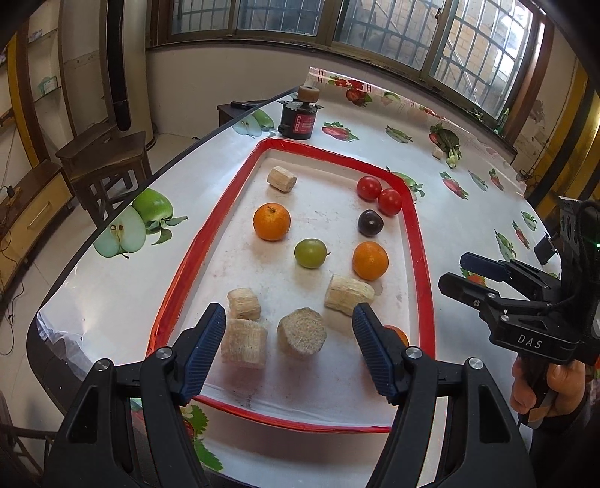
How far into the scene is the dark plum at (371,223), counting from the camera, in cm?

22.9

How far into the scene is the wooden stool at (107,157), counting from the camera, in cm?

71.4

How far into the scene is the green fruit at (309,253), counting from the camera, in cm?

19.3

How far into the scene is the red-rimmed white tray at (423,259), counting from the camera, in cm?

20.2

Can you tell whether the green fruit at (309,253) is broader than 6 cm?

no

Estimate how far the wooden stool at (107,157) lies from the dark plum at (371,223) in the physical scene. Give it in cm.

105.5

